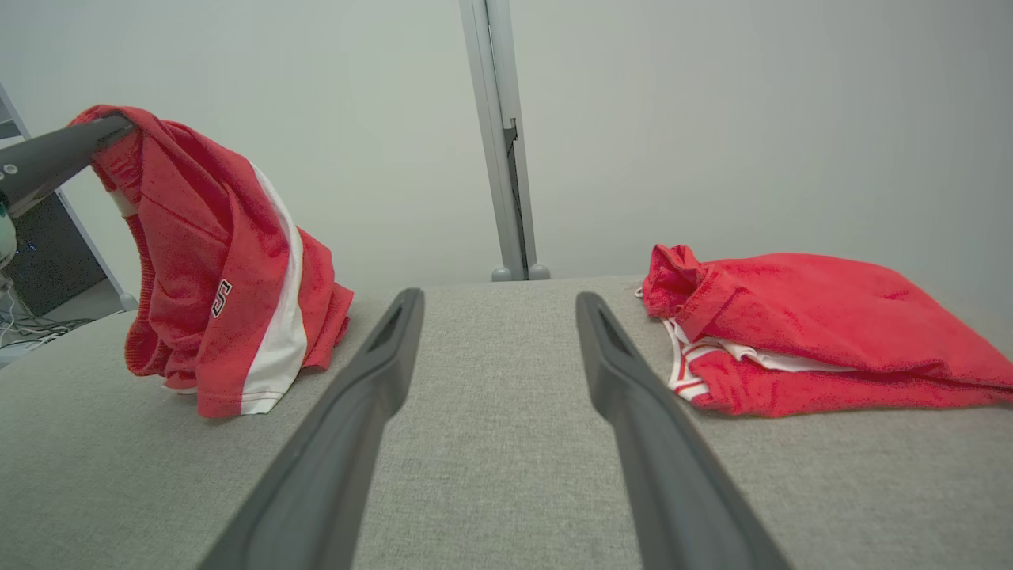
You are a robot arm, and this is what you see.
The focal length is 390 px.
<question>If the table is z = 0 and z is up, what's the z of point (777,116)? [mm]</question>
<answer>85 mm</answer>
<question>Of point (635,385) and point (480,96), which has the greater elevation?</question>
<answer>point (480,96)</answer>
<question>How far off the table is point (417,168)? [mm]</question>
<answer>66 mm</answer>
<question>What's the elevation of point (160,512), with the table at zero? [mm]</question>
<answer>0 mm</answer>
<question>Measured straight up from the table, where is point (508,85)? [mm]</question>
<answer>169 mm</answer>
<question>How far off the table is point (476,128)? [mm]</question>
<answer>115 mm</answer>
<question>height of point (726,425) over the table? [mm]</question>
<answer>0 mm</answer>
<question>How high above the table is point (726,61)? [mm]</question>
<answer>162 mm</answer>
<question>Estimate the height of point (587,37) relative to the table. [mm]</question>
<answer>214 mm</answer>
